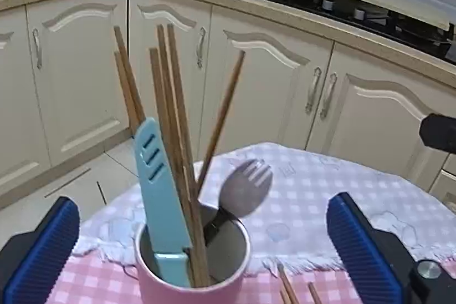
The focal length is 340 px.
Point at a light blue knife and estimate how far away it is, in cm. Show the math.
Position in the image: (163, 196)
Opposite edges: (143, 206), (179, 200)
Apparent size = √((179 - 143)² + (206 - 200)²) = 36 px
Real size ≈ 2.6 cm
Distance from the camera = focal length · real size / apparent size = 340 · 2.6 / 36 = 24.6 cm
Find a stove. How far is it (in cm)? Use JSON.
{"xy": [343, 2], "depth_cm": 89.1}
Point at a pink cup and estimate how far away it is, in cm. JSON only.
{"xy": [193, 296], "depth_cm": 19.0}
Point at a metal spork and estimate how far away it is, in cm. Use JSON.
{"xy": [243, 185], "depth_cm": 23.9}
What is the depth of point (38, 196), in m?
1.24
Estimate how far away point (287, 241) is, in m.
0.35
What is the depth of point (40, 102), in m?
1.13
